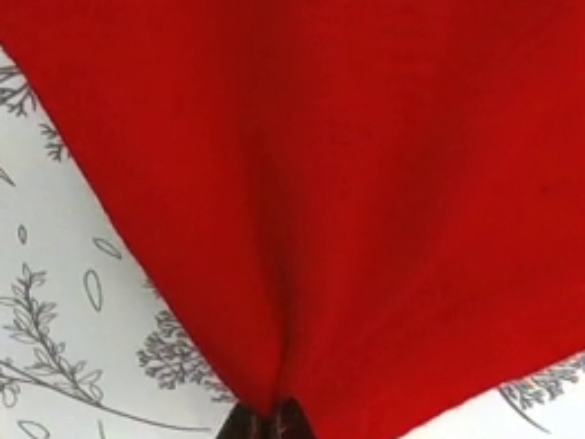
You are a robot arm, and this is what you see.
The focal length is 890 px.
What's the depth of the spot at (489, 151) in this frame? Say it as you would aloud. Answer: fourteen centimetres
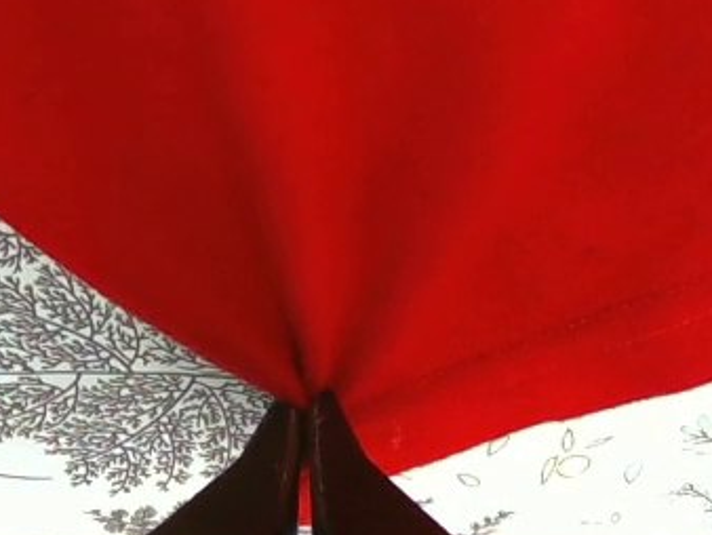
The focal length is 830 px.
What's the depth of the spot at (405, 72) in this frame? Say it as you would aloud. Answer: eleven centimetres
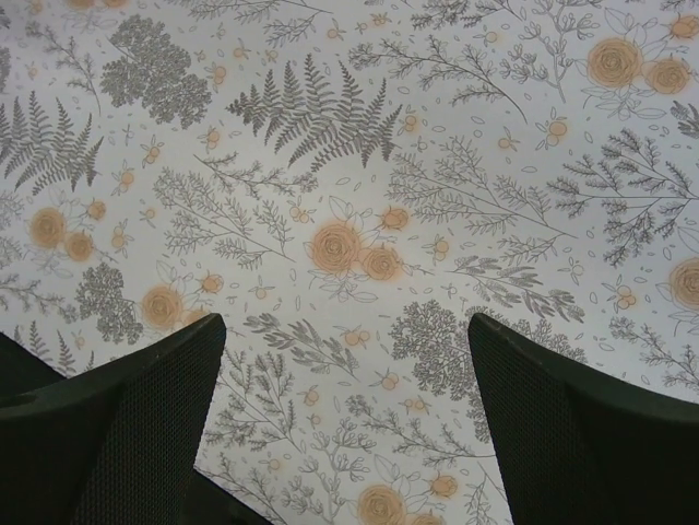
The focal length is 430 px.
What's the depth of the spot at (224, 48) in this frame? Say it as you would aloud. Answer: thirty-nine centimetres
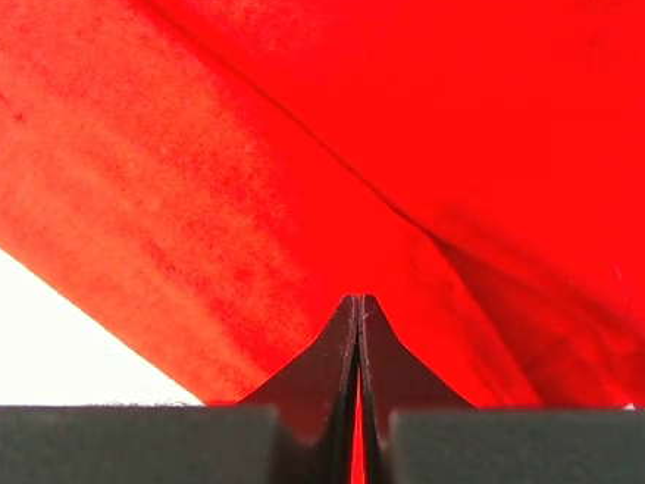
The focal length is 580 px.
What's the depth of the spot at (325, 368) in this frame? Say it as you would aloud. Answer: ten centimetres
